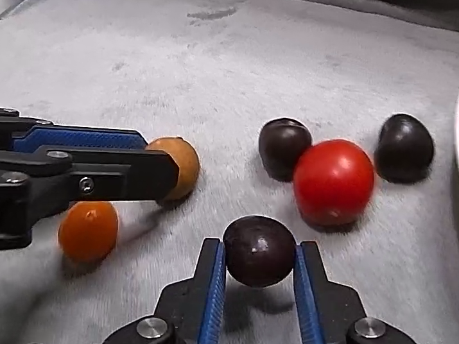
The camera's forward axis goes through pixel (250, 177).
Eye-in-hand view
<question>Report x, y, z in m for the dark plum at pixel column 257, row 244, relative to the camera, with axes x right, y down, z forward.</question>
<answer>[0.001, 0.027, 0.114]</answer>
